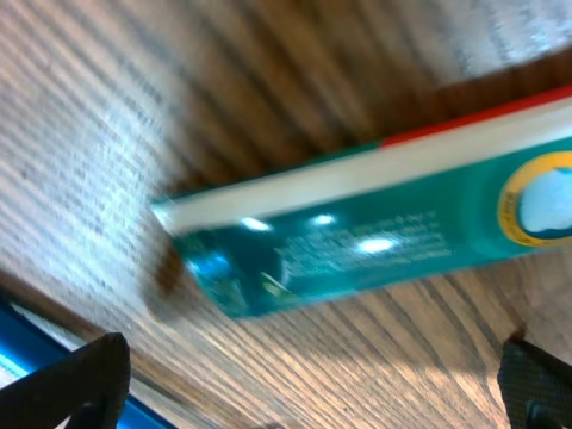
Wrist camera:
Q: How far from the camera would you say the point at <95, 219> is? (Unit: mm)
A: 89 millimetres
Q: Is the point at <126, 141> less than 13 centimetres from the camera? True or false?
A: true
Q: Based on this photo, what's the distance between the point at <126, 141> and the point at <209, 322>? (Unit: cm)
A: 5.1 centimetres
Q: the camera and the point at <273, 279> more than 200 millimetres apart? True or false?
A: false
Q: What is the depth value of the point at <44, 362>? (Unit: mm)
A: 110 millimetres
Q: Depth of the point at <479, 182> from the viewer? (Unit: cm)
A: 6.0 centimetres
